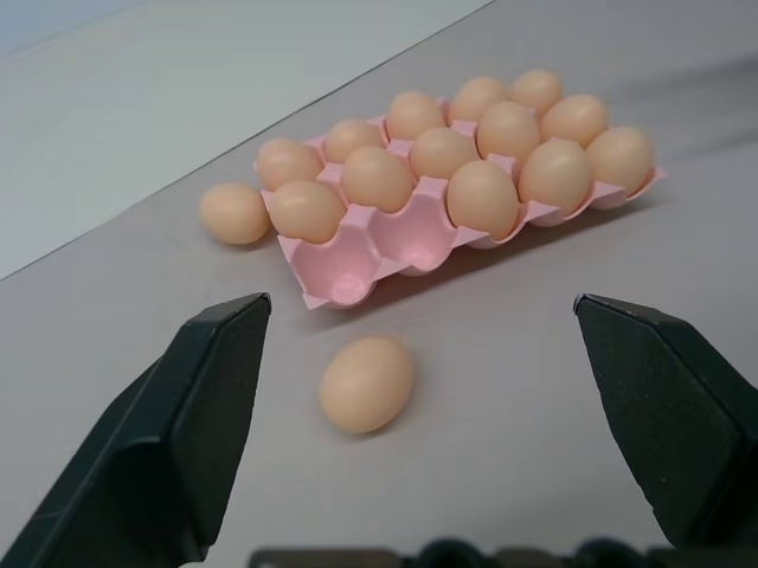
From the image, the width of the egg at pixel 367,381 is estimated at 3.9 centimetres.
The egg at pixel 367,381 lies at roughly 20.6 centimetres from the camera.
